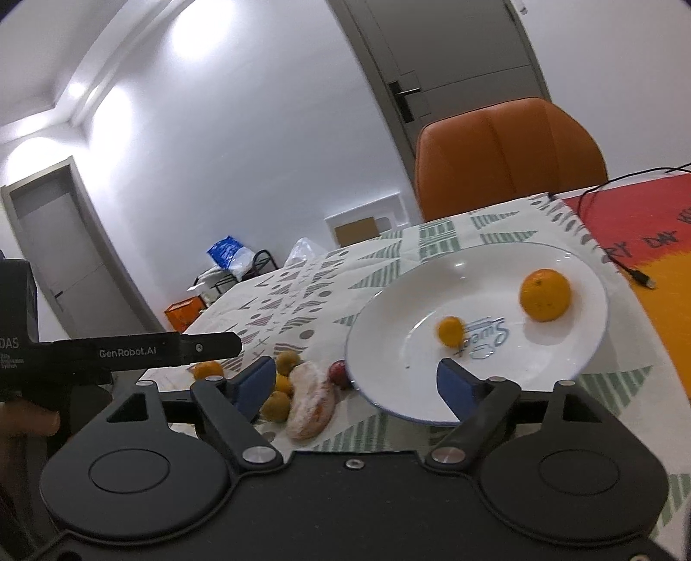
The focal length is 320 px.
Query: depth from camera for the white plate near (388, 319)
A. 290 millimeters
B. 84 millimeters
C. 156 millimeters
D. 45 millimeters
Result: A
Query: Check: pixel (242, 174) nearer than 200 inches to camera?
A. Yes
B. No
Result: A
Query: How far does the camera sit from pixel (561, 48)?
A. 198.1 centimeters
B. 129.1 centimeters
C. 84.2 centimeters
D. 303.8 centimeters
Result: C
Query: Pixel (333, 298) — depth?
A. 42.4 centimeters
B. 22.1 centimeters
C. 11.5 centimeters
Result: A
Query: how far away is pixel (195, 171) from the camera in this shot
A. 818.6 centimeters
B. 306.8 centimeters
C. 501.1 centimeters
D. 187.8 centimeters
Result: D
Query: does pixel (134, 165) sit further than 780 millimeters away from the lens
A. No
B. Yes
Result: B
